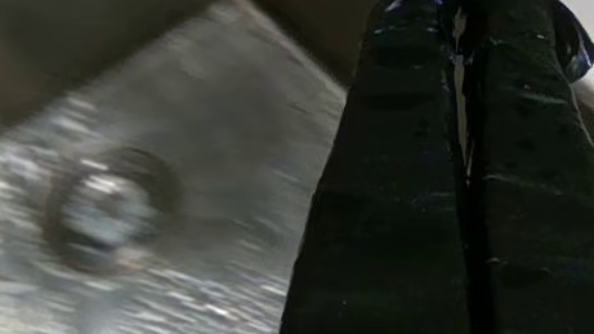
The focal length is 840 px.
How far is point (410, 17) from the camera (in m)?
0.12
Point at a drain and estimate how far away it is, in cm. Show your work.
Position in the image: (114, 199)
Edges: (65, 262), (150, 155)
Span in pixels = √((150 - 65)² + (262 - 155)²) = 137 px
Physical span ≈ 11.1 cm
Depth = focal length · physical span / span in pixels = 840 · 11.1 / 137 = 68.1 cm
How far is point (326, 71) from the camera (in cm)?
79.6
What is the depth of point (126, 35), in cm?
74.8
